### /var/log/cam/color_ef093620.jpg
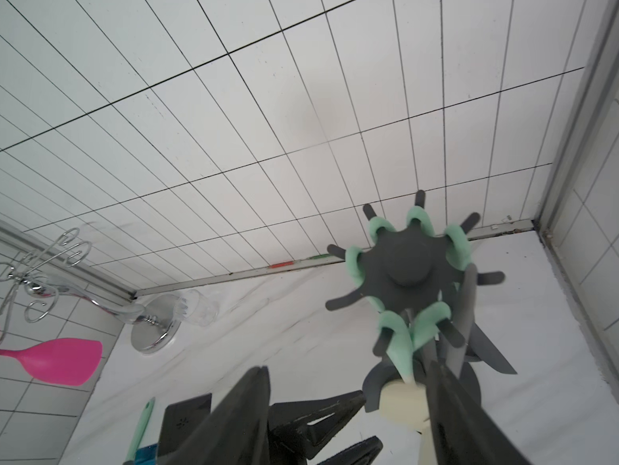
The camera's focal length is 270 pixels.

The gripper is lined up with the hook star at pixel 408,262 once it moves 0.04 meters to the right and 0.00 meters up.
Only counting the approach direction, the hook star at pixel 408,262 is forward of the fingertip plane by 0.07 meters.
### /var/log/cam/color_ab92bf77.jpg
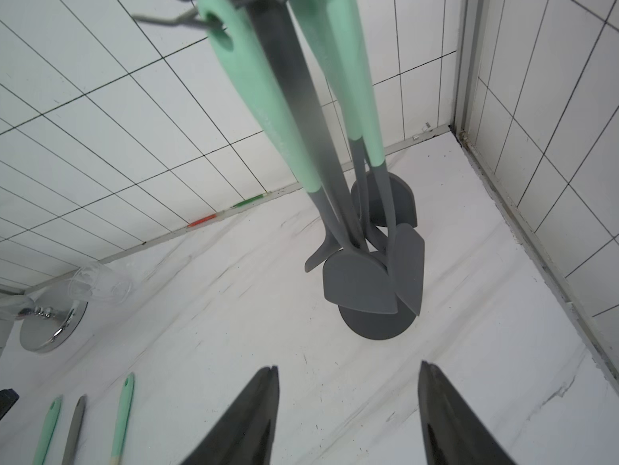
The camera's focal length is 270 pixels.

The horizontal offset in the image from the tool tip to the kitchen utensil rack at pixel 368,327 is 0.03 meters to the right.
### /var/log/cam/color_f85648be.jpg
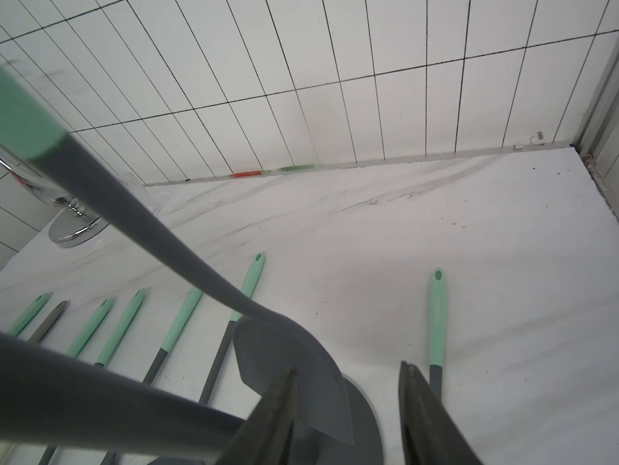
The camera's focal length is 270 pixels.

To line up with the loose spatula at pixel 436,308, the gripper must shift right.
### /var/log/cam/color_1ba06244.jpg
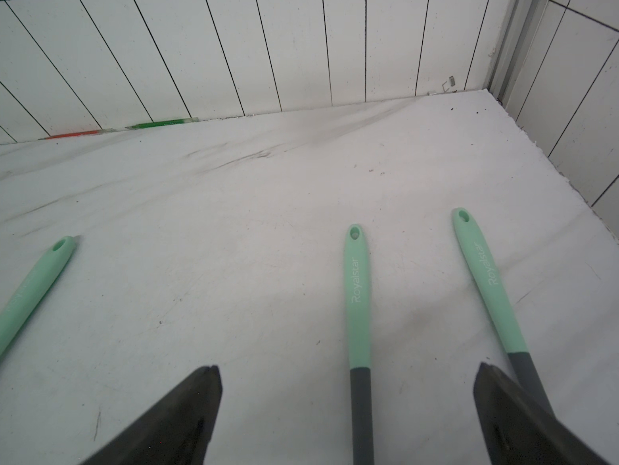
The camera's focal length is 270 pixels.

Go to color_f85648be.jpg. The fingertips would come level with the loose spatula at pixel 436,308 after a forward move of 0.17 meters.
